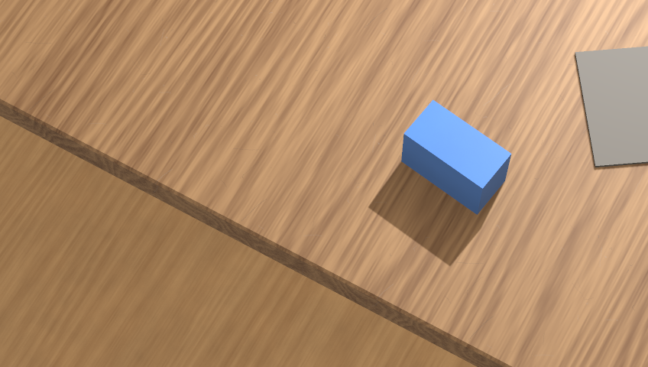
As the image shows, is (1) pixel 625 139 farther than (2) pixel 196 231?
No

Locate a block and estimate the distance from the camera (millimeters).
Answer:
(455, 157), 1039 millimeters

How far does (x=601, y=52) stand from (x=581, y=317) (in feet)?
0.660

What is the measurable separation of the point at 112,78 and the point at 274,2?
13.0 cm

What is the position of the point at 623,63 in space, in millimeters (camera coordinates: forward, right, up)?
(1114, 213, 86)

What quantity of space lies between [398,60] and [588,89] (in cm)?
13.6

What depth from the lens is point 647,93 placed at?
110.4cm

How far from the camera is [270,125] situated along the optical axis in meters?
1.098

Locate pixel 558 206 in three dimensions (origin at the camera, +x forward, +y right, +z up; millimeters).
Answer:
(1071, 161, -16)

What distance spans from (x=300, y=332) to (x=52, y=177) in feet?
1.103

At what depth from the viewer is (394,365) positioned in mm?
1669

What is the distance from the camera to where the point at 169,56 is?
1121mm

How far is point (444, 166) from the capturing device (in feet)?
3.422

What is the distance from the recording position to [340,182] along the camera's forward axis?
3.541ft

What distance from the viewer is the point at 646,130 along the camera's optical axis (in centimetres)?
109.2

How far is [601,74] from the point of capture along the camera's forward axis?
3.644 feet

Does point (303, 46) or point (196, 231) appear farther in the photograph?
point (196, 231)

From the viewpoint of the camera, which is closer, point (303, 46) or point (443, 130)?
point (443, 130)
